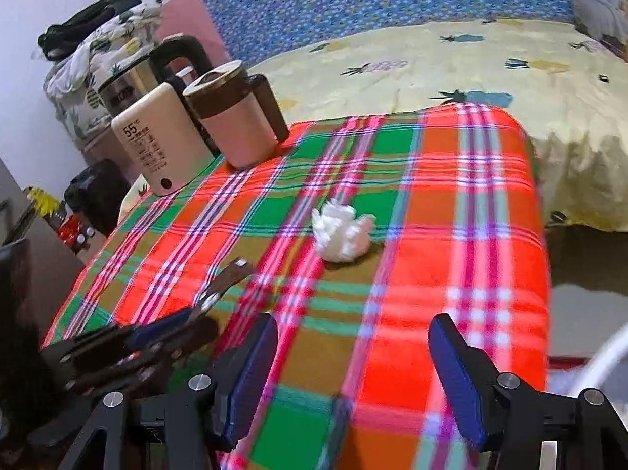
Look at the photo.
<question>Tap the mug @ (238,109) on its side nearest the white tissue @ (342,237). Does it scoot left or right as the camera sees it?</question>
<answer>Left.</answer>
<question>Does `assert z(the mug) <= z(the white tissue)` pass, with z the distance along the camera's optical axis?</question>
<answer>No.</answer>
<question>Is this statement false or true: the mug is not to the left of the white tissue?</question>
<answer>False.</answer>
<question>If y increases upward from the bottom of the image, is the y of the white tissue minus the y of the mug positive or negative?</question>
<answer>Negative.</answer>
